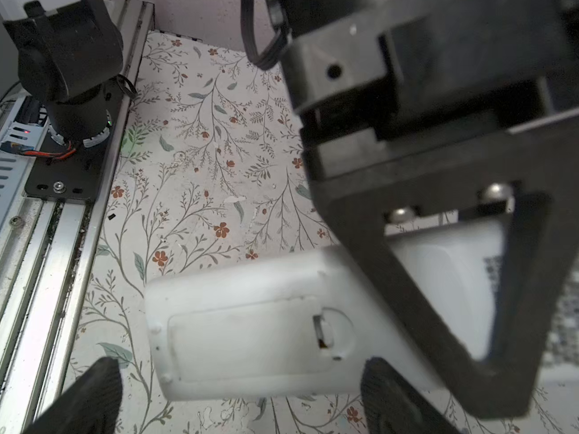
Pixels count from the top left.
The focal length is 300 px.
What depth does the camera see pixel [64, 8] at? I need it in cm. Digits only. 21.9
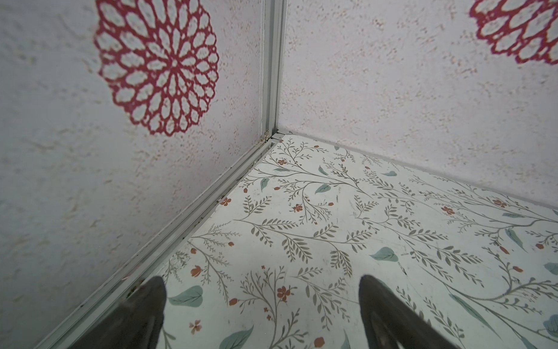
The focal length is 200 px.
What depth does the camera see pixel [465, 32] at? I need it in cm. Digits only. 31.6
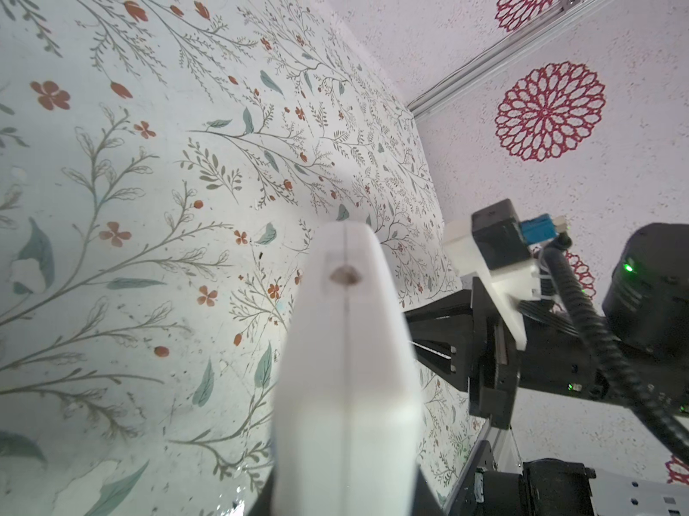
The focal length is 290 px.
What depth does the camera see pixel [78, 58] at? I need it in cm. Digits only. 17.8
